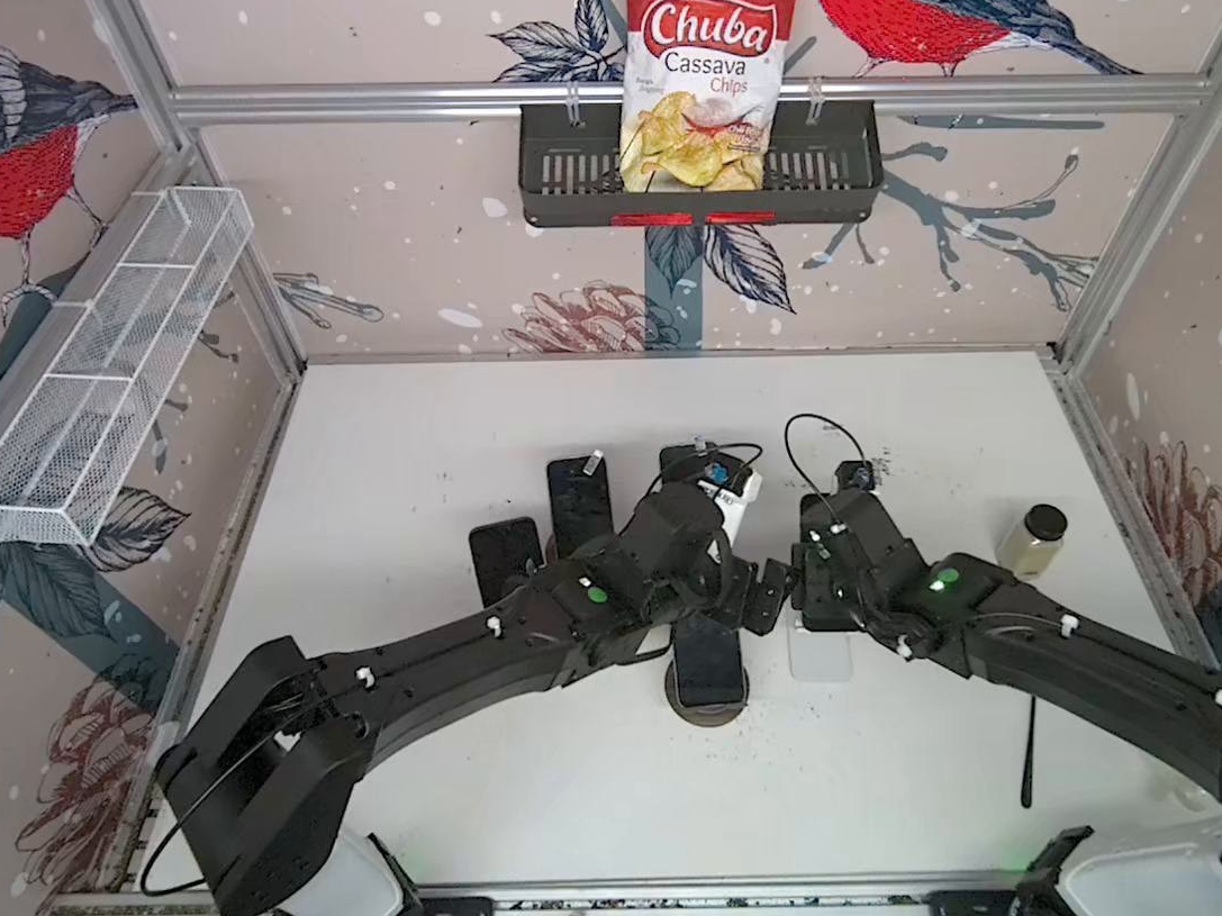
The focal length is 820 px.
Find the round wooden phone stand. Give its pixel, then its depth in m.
(708, 716), 0.876 m
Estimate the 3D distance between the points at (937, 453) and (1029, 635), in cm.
59.6
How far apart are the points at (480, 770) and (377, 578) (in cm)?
27.1
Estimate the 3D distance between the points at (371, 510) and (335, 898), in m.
0.56
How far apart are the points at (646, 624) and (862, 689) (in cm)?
39.2
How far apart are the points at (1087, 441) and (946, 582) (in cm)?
68.3
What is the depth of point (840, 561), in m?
0.67
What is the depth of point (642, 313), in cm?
123.4
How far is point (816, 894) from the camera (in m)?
0.78
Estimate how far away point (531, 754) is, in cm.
86.2
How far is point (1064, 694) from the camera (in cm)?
65.0
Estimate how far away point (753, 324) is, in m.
1.25
